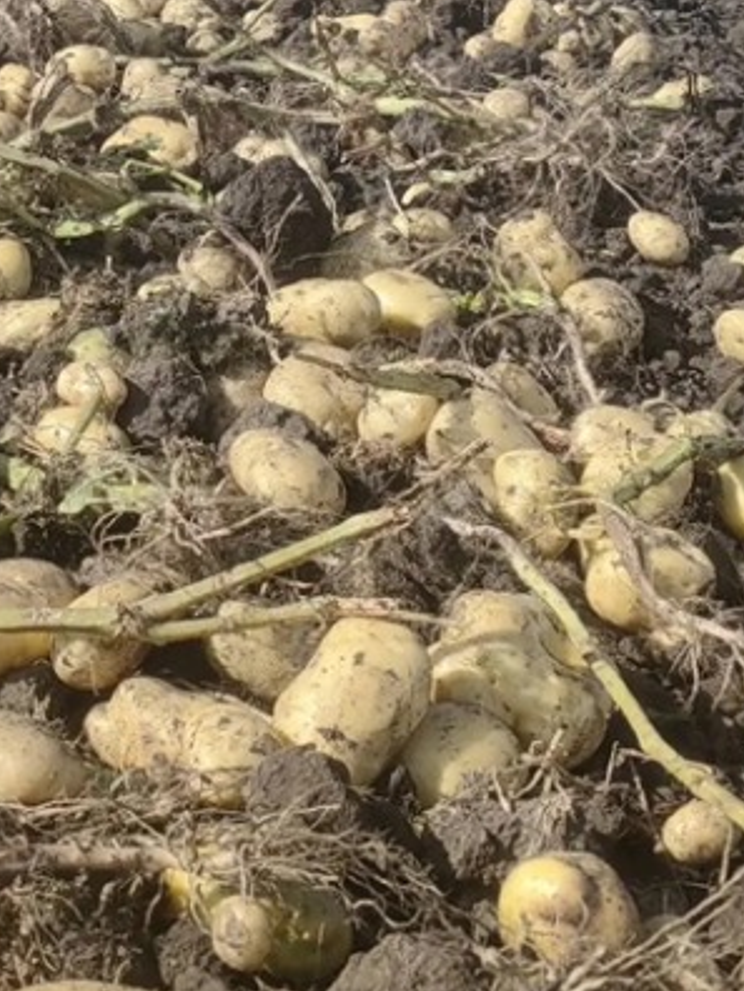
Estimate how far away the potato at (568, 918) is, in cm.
236.9
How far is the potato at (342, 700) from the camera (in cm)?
267.4
